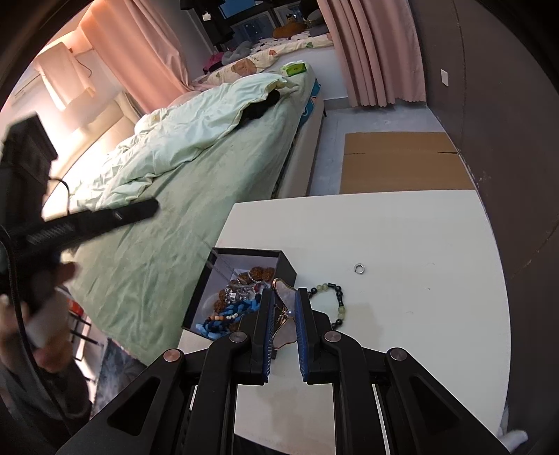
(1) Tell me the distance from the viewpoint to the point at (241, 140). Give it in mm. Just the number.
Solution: 612
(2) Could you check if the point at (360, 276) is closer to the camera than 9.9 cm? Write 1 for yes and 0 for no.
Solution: 0
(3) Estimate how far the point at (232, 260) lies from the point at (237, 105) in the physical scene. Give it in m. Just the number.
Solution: 0.638
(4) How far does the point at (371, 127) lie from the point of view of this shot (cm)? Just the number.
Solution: 117.0
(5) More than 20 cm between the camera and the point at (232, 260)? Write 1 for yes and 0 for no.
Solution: 1
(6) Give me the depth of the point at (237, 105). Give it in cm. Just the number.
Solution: 65.5
